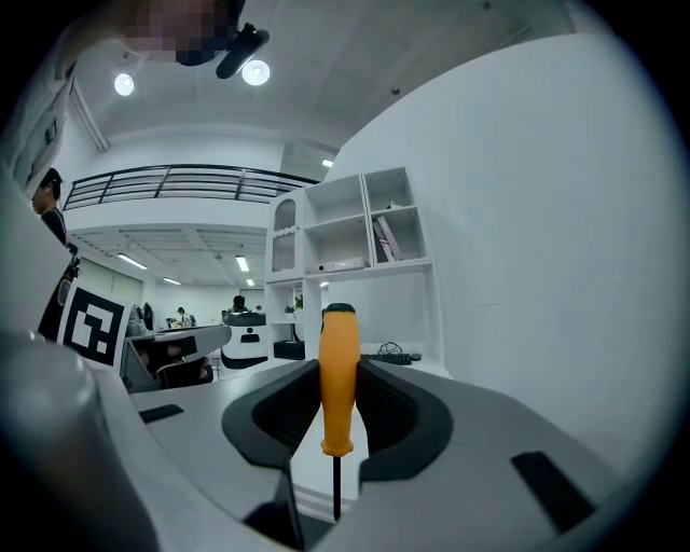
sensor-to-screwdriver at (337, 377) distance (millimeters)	96
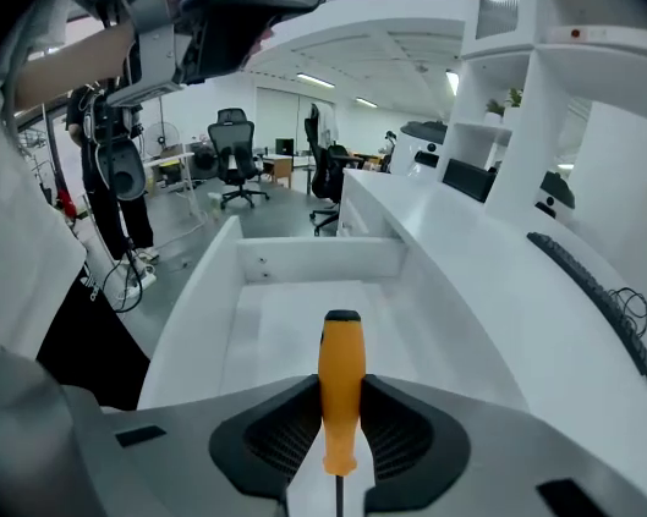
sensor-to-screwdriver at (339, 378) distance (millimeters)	87
